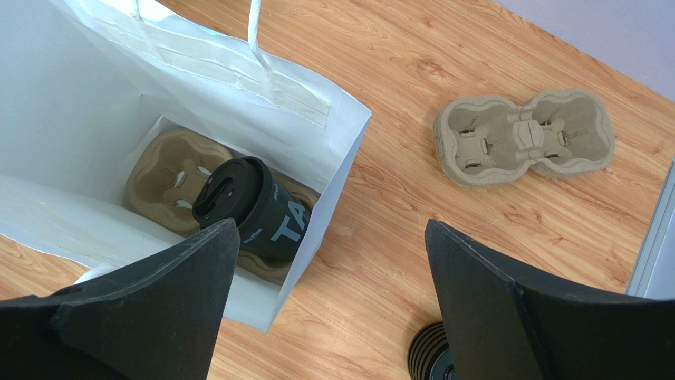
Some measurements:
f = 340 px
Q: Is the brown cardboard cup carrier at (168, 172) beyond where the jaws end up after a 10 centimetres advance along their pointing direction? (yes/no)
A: yes
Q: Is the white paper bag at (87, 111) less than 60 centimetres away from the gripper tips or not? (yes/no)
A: yes
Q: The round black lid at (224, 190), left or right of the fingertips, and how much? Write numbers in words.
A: left by ten centimetres
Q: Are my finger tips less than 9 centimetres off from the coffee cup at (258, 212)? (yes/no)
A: no
